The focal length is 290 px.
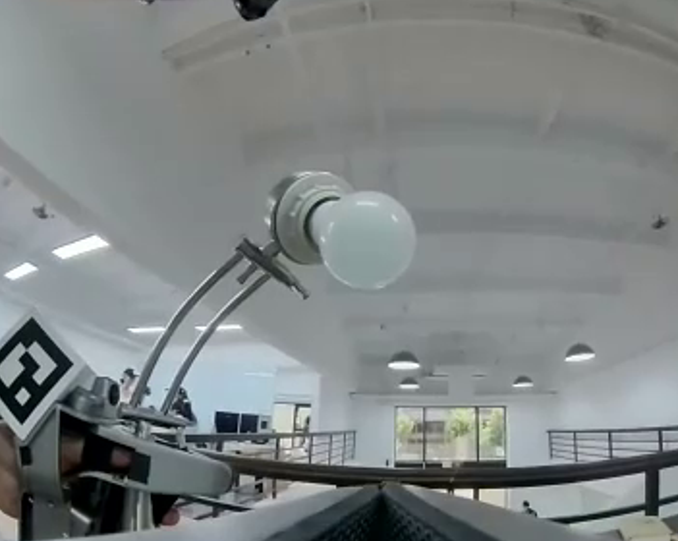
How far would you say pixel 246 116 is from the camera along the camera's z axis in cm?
271.7

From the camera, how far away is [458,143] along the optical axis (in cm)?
268.3

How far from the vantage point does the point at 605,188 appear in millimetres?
2653

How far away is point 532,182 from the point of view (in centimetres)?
293.8

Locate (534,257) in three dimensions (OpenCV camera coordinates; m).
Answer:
(2.993, -0.322, 3.997)

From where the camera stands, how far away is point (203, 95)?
2.522 m

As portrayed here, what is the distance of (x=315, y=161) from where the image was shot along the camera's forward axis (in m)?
3.110

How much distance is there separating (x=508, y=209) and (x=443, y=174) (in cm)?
105.2

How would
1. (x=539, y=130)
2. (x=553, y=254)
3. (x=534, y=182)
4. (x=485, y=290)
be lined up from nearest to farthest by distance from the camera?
(x=539, y=130), (x=534, y=182), (x=553, y=254), (x=485, y=290)

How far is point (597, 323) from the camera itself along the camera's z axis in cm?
485.2

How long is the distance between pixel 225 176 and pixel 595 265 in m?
5.514

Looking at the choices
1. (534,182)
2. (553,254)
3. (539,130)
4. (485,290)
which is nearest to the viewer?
(539,130)

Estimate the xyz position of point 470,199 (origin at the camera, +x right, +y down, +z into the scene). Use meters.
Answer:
(1.550, -0.906, 3.366)

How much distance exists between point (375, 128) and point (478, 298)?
3.832 meters

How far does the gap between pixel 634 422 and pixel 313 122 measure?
7025 millimetres

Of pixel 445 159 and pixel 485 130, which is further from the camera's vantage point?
pixel 445 159

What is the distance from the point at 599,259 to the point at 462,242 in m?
2.365

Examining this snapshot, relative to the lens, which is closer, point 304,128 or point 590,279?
point 304,128

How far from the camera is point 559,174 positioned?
272.9 cm

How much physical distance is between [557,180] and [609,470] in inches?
122.68

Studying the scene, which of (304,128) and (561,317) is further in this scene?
(561,317)

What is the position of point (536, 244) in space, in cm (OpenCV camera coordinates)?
(281.3, -50.2, 373.2)

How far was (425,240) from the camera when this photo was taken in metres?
4.108
